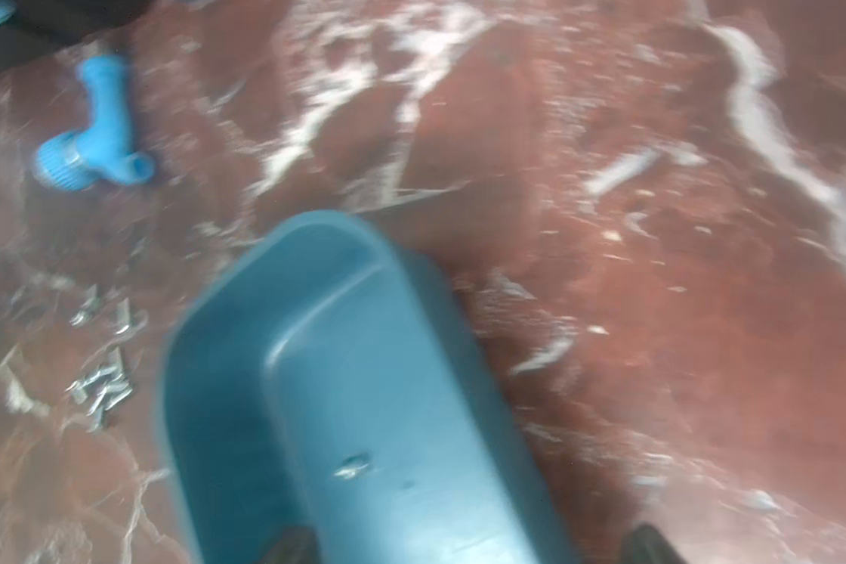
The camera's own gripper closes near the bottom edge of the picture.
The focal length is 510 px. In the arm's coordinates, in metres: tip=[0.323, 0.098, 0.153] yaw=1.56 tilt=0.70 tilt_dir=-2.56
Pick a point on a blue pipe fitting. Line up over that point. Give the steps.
Blue pipe fitting: pixel (80, 157)
Going straight down, the gripper lands at: (607, 414)
Gap right in the picture ≈ -0.370 m
Gap up in the picture ≈ 0.145 m
Picture right, in the arm's axes = (cos(yaw), sin(yaw)) = (cos(1.56), sin(1.56)) = (0.011, 1.000)
Picture up, in the arm's axes = (-sin(yaw), cos(yaw)) = (-1.000, 0.011)
Move = gap right × picture right + gap up × picture up = -0.370 × (0.011, 1.000) + 0.145 × (-1.000, 0.011) = (-0.149, -0.368) m
New position = tip + move = (0.323, 0.098) + (-0.149, -0.368) = (0.174, -0.270) m
Distance to move = √((-0.149)² + (-0.368)²) = 0.397 m
Lined up already (within 0.02 m)? 0.397 ≥ 0.02, so no
